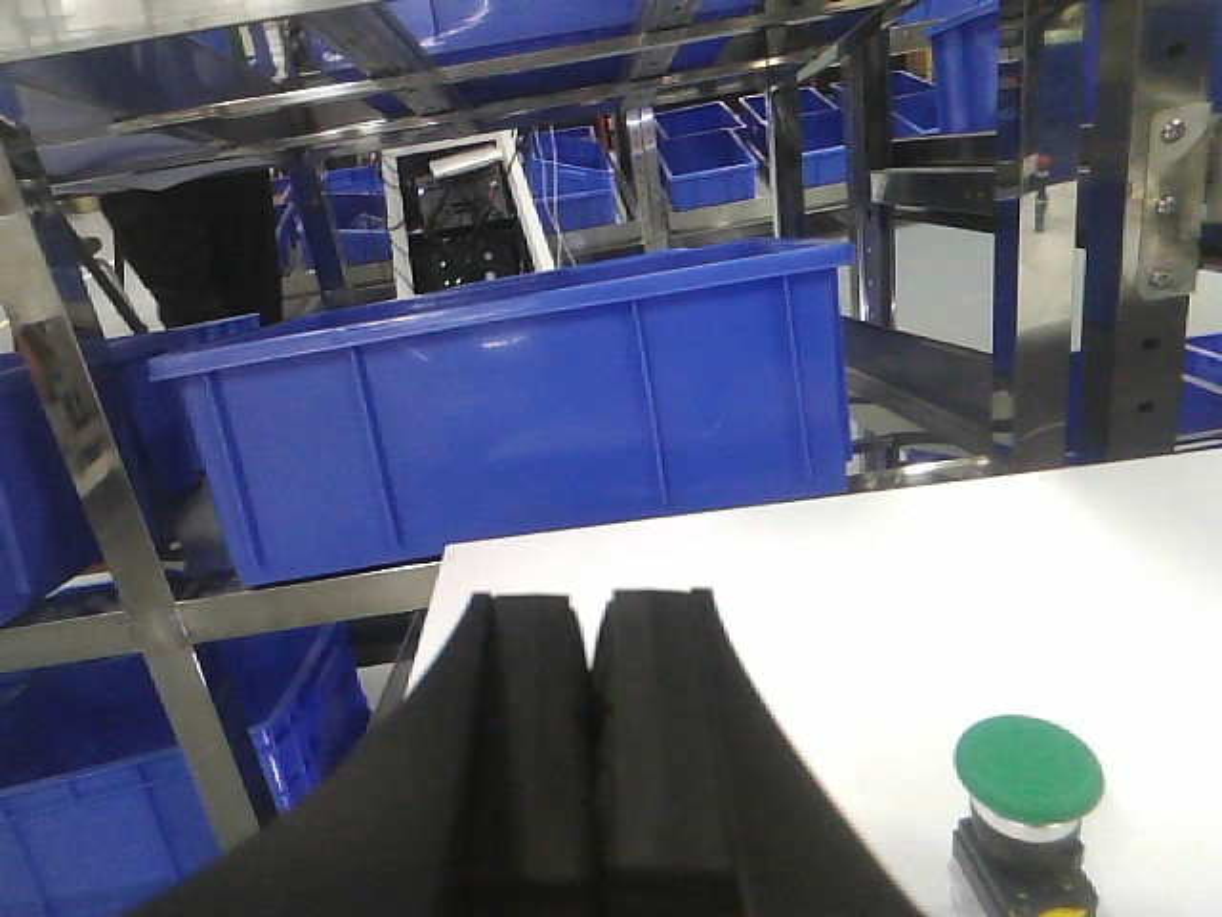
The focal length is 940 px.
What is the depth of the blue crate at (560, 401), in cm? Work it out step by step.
Actual size ≈ 43.1 cm
Endpoints: (205, 459), (841, 357)
Apparent size = √((841 - 205)² + (459 - 357)²) = 644 px
Depth = focal length · actual size / apparent size = 940 · 43.1 / 644 = 62.9 cm
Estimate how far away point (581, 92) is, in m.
1.099
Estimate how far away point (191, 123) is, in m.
0.866
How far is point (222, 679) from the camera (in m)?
0.738
